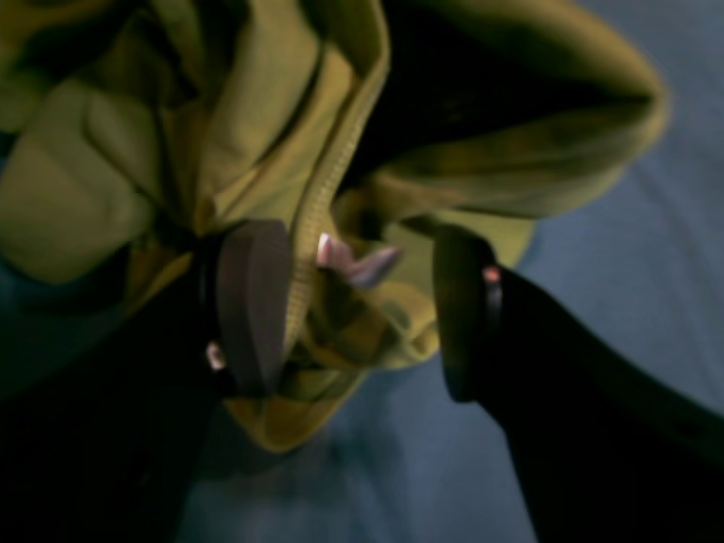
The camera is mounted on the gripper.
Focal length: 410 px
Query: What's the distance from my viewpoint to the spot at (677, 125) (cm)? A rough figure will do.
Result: 16 cm
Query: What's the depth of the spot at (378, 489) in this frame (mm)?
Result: 146 mm
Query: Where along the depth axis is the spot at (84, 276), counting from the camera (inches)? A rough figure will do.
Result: 7 in
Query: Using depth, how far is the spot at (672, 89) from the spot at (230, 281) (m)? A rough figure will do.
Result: 0.19 m
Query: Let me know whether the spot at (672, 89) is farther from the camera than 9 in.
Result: no
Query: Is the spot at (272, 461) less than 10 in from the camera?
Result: yes
